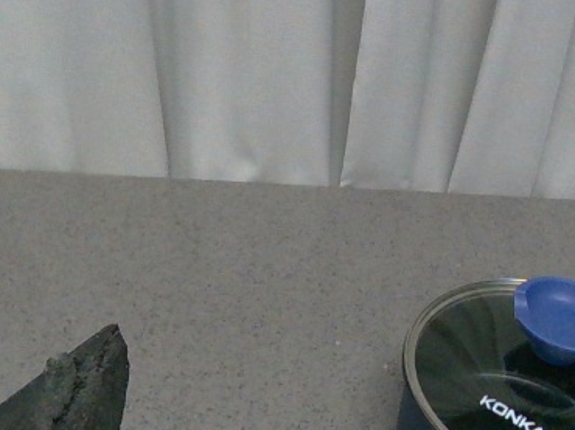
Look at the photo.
### Does the camera see the surface at (311, 191) at a greater distance than the surface at (72, 238)? Yes or no?
Yes.

### Give an estimate of the distance between the surface at (383, 97) and the surface at (33, 194). Reply in plain English.
Taking depth into account, the surface at (383, 97) and the surface at (33, 194) are 39cm apart.

### From the camera, how far is the surface at (249, 194)? Reply in plain English.
From where the picture was taken, the surface at (249, 194) is about 70cm away.

### What's the camera's distance to the surface at (386, 78)? Reply in plain English.
The distance from the camera to the surface at (386, 78) is 63cm.

